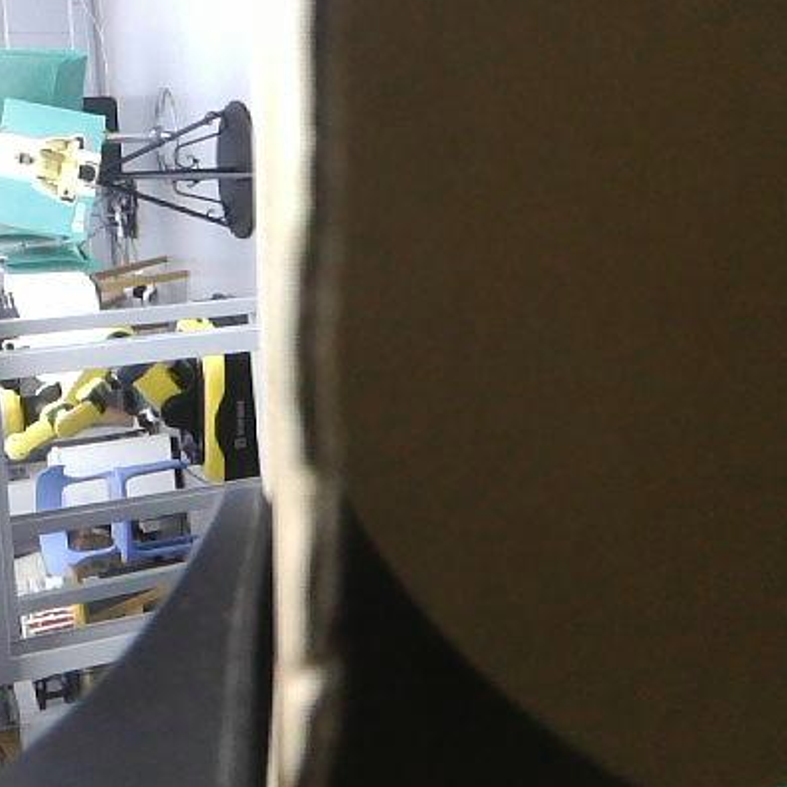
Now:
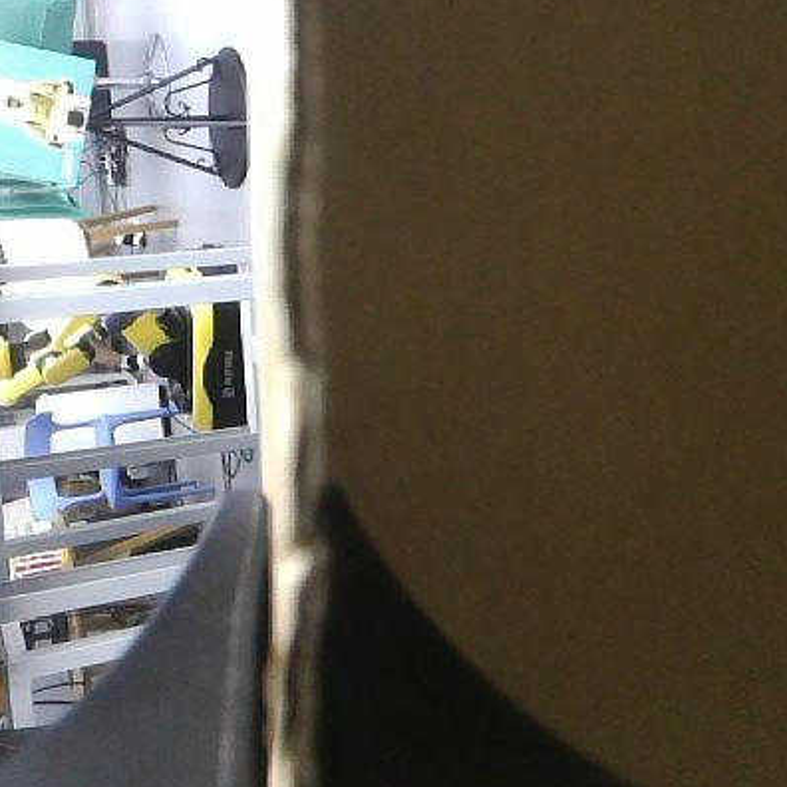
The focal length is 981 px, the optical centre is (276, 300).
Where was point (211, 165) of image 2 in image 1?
[220, 217]
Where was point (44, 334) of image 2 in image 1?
[56, 387]
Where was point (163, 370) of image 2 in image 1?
[175, 421]
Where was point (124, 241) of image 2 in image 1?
[134, 293]
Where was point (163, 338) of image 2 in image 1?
[175, 389]
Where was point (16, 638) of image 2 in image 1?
[29, 698]
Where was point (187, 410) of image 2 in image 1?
[199, 461]
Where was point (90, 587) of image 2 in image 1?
[103, 644]
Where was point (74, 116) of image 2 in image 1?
[85, 170]
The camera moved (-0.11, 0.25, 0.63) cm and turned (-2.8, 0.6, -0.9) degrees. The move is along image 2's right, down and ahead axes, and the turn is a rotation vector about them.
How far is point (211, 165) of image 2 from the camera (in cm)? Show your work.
Same point in image 1: (220, 217)
Lens distortion: small
Without the rotation = (220, 217) rotated by (2.8, -0.6, 0.9) degrees = (211, 167)
Shift in y = 167 - 165 = 2 px, too small to triangulate
Estimated depth ≈ 351.9 cm
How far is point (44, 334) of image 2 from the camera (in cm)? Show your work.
Same point in image 1: (56, 387)
Lens distortion: small
Without the rotation = (56, 387) rotated by (2.8, -0.6, 0.9) degrees = (45, 335)
Shift in x = 45 - 44 = 1 px, too small to triangulate
Estimated depth ≈ 320.5 cm
